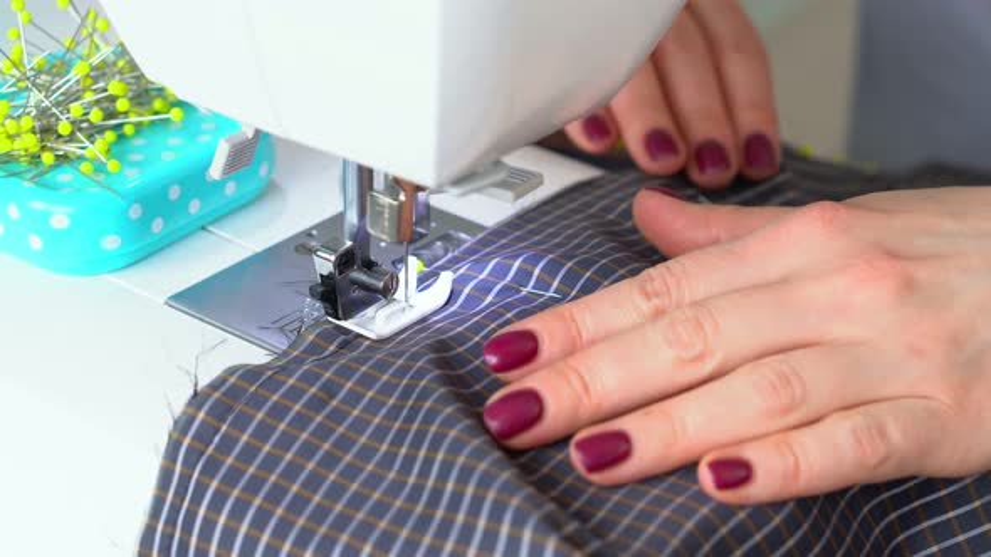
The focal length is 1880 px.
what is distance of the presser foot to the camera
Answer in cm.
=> 45 cm
